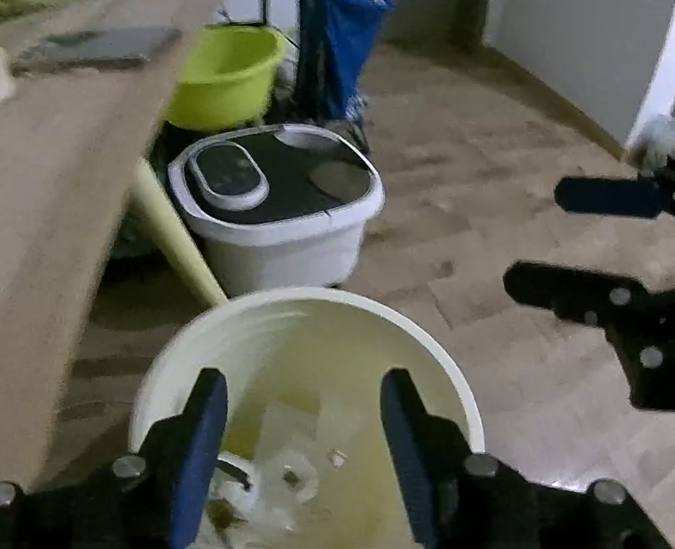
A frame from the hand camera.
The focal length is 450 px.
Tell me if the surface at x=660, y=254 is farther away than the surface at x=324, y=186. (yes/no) yes
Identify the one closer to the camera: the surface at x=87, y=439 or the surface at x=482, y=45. the surface at x=87, y=439
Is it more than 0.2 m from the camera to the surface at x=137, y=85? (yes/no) yes
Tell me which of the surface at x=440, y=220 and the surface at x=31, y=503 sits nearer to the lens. the surface at x=31, y=503
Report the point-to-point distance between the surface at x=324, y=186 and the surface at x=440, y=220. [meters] 0.576 m
